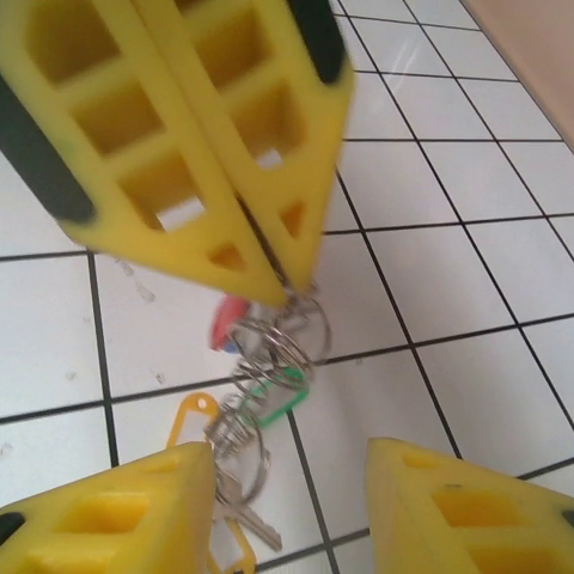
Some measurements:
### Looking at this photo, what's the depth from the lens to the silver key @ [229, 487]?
25.1 centimeters

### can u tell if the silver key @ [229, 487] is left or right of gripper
left

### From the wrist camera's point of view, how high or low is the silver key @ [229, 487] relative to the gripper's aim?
13.2 centimeters down

